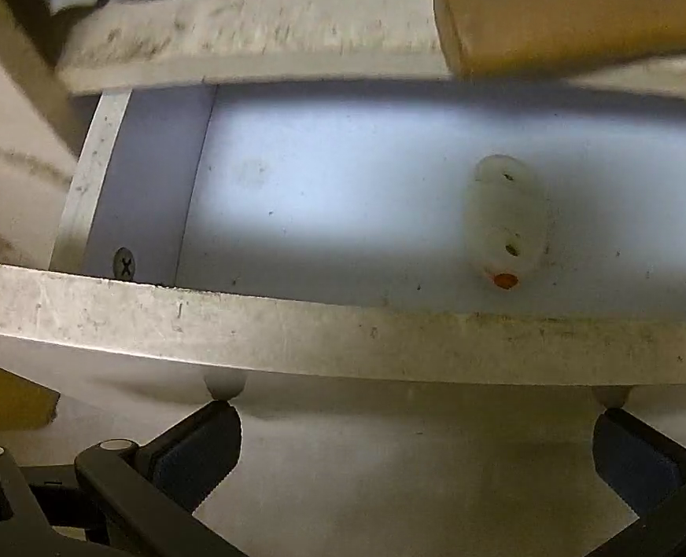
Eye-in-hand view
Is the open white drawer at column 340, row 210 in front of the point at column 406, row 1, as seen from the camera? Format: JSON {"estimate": false}
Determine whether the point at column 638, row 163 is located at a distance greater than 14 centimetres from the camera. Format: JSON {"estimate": true}
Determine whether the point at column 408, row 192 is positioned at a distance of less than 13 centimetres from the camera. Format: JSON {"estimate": false}
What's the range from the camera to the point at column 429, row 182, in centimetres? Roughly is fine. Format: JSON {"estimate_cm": 23}
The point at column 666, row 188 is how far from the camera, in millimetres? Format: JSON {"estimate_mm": 215}
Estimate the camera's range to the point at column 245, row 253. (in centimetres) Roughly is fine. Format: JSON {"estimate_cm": 23}
